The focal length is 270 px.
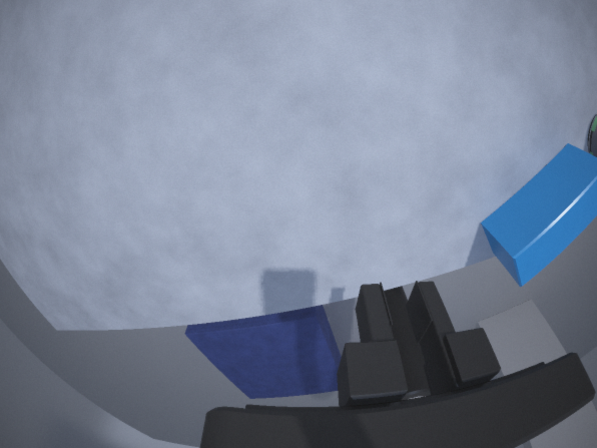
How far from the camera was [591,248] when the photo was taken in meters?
1.070

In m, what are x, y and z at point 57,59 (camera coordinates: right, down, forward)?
(-0.169, -0.116, 0.108)

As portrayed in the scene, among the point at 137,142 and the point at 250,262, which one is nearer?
the point at 137,142

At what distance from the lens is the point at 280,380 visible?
4.084 feet

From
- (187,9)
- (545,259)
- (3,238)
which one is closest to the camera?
(187,9)

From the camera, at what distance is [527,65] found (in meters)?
0.111

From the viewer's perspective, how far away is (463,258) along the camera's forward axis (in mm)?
192

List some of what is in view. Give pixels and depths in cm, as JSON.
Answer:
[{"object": "block", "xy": [548, 212], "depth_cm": 12.6}]

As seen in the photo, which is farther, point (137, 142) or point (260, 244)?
point (260, 244)

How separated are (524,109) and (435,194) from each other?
0.312ft

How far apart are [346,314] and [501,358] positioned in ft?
3.215

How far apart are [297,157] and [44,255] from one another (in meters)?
0.290

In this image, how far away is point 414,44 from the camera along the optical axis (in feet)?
0.381

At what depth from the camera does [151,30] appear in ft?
0.361

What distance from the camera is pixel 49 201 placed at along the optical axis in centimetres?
16.6

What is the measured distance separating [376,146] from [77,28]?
0.215 m

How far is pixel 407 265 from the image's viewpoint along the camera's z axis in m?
0.194

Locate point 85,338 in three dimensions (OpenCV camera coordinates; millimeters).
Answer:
(-1729, 925, 1557)
